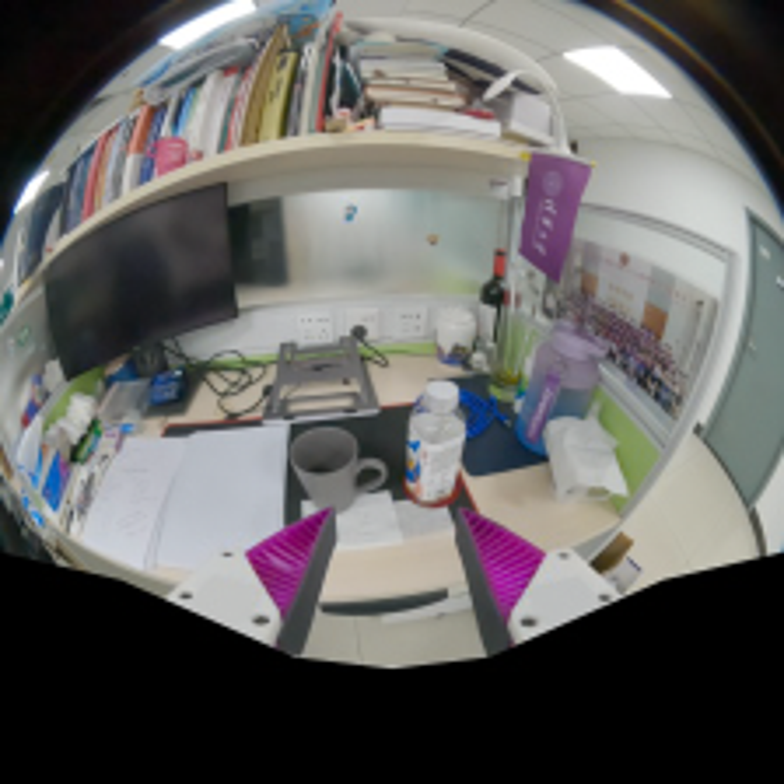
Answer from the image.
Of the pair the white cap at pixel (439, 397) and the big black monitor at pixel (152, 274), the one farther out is the big black monitor.
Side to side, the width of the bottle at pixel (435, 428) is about 2.6 inches.
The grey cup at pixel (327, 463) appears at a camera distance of 16.5 inches.
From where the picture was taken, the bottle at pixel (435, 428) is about 13.2 inches away.
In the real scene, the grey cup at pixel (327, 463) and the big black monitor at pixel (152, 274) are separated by 21.5 inches, point to point.
